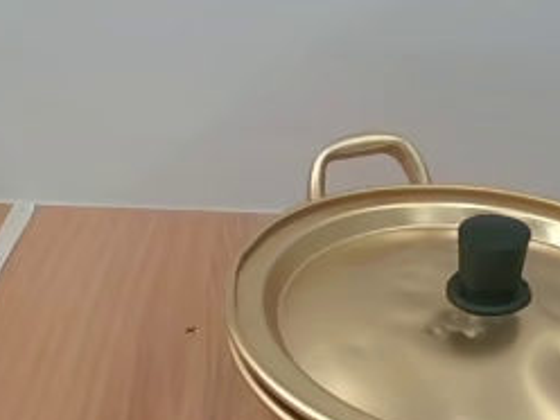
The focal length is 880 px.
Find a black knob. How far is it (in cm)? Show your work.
Pixel: (488, 263)
Edges: (487, 213), (487, 317)
Apparent span = 317 − 213 = 104 px
True span ≈ 3.3 cm
Distance from the camera = focal length × true span ÷ apparent span = 880 × 3.3 ÷ 104 = 27.9 cm
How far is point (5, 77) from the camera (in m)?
0.453
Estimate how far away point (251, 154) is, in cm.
47.8
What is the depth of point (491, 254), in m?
0.270
